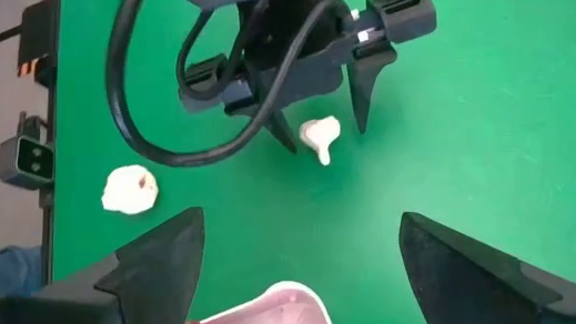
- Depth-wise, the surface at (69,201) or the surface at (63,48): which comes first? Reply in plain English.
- From the camera's viewpoint, the closer of the surface at (69,201) and the surface at (63,48) is the surface at (69,201).
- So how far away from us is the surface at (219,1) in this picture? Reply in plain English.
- By my estimate, the surface at (219,1) is 5.8 inches from the camera.
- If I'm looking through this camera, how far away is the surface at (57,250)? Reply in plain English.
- Along the camera's viewing axis, the surface at (57,250) is 13.8 inches out.
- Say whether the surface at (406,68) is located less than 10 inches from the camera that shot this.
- no
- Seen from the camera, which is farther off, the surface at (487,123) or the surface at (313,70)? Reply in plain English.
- Ranking the surface at (487,123) and the surface at (313,70) by depth, the farther comes out as the surface at (487,123).
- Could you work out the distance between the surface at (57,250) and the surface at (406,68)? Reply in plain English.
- The surface at (57,250) and the surface at (406,68) sit about 15.2 inches from each other.
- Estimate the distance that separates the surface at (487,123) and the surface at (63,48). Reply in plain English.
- The direct distance between the surface at (487,123) and the surface at (63,48) works out to 19.7 inches.
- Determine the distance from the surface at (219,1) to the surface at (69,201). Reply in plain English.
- The surface at (69,201) lies at a distance from the surface at (219,1) of about 12.6 inches.
